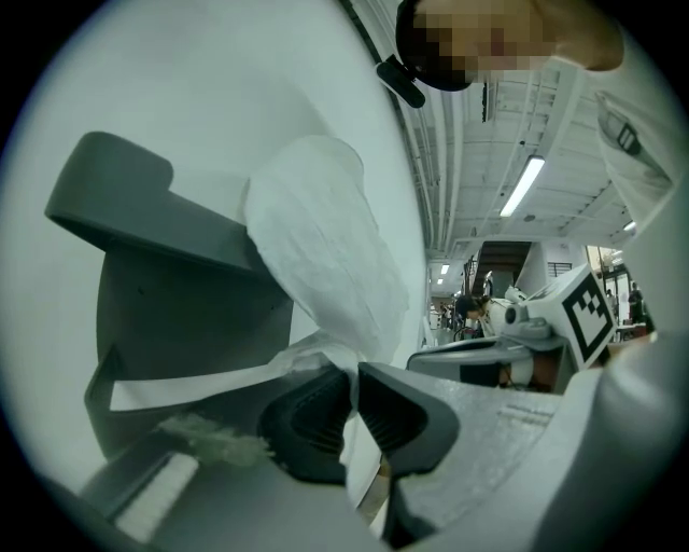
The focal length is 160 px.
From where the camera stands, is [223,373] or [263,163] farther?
[263,163]

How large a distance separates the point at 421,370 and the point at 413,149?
5.606 feet

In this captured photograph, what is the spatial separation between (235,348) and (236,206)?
0.411ft

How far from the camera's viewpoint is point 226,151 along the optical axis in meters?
0.103

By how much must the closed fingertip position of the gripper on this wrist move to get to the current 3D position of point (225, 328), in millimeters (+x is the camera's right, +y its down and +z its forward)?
(-108, -11, 4)

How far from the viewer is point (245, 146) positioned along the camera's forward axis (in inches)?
4.62

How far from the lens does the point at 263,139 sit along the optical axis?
0.432 feet

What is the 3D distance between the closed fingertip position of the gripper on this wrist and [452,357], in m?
0.079

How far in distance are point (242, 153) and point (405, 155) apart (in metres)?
1.506

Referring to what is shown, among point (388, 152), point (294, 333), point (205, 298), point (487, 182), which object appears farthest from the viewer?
point (487, 182)

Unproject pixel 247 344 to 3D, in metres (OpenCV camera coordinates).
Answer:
(-0.092, 0.062, 0.131)

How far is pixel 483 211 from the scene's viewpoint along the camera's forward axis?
217.0cm

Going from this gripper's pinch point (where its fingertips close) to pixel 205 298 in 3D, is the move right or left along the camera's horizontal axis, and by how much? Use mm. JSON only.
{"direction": "left", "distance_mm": 115}

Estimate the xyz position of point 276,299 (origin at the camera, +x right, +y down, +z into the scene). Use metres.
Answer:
(-0.073, 0.022, 0.162)

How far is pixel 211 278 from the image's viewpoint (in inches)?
4.16

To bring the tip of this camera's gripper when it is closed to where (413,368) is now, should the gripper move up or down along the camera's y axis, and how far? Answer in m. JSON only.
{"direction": "down", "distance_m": 0.030}

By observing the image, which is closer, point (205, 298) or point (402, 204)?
point (205, 298)

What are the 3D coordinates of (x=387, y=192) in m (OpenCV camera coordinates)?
(0.155, -0.325, 0.568)

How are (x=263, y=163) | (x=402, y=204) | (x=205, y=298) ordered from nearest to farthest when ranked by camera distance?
(x=205, y=298) → (x=263, y=163) → (x=402, y=204)

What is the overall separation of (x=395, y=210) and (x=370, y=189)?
0.328 metres

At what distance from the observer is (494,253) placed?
288.7 cm

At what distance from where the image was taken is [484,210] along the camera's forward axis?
2135 millimetres

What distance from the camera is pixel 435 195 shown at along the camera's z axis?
6.126 feet

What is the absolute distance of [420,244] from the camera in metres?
1.971

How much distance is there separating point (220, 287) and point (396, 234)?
2.266ft

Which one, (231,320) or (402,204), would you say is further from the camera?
(402,204)

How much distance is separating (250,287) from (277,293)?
32 millimetres
